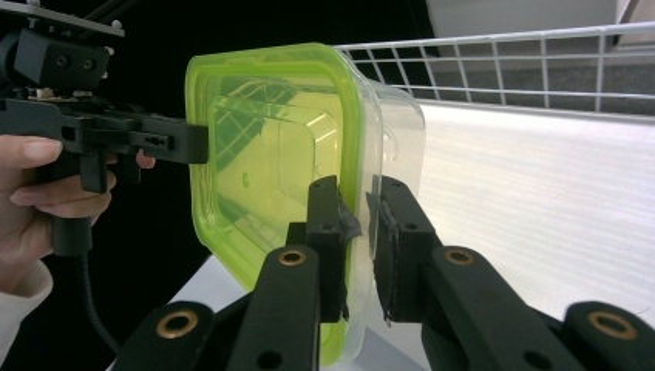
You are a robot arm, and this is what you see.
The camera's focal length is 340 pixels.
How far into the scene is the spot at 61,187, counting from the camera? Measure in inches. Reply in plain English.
The estimated depth of the spot at 61,187 from the camera is 8.2 in.
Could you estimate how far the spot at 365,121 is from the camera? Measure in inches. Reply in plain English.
The depth of the spot at 365,121 is 3.4 in.
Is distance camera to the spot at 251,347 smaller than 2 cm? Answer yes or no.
no
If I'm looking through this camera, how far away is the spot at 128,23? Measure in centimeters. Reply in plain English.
In camera coordinates, the spot at 128,23 has a depth of 93.8 cm.
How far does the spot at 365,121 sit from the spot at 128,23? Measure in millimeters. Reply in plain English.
In the real scene, the spot at 128,23 and the spot at 365,121 are separated by 1113 mm, point to point.
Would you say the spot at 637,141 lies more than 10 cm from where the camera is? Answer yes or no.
yes
